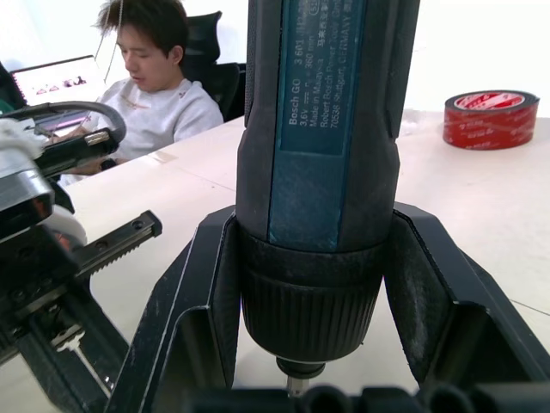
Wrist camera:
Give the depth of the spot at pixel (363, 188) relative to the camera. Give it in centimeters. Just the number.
6.9
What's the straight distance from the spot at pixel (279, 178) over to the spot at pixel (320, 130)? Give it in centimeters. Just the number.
1.3
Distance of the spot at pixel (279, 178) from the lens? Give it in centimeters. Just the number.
7.0
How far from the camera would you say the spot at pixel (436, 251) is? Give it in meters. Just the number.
0.065
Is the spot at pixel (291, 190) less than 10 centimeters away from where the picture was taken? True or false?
True
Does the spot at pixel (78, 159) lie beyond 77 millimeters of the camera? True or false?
True
